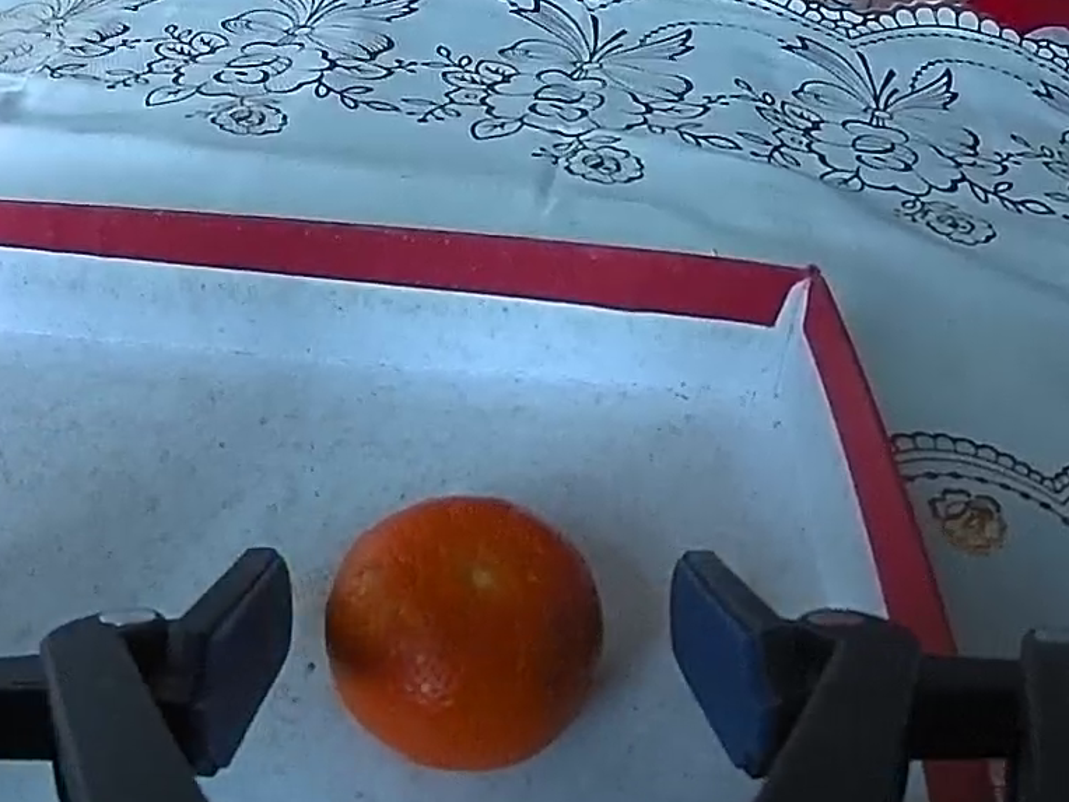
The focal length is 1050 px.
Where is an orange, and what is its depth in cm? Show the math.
Location: (459, 613)
Opposite edges: (326, 633), (600, 633)
Size in the image = 600 - 326 = 274 px
Physical size ≈ 4.1 cm
Distance = focal length · physical size / size in the image = 1050 · 4.1 / 274 = 15.7 cm
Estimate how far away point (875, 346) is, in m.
0.260
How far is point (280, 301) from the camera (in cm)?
23.3
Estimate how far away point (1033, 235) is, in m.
0.318
